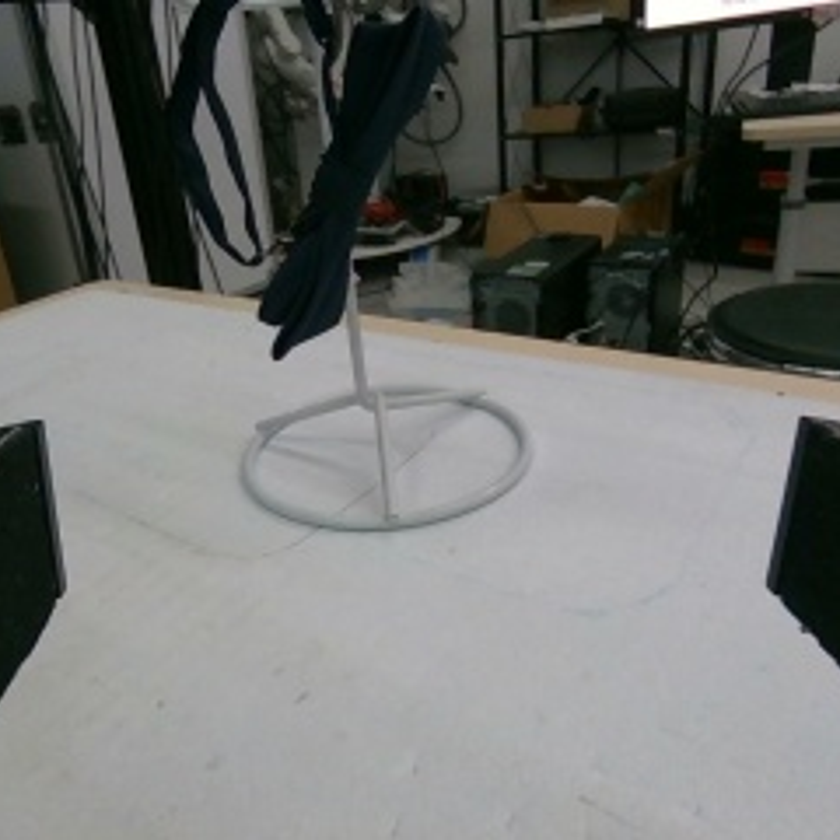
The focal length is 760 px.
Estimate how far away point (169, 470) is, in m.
0.38
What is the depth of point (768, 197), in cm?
249.2
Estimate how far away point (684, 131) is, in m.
2.65
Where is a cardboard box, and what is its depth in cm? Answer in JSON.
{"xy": [607, 208], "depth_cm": 234.1}
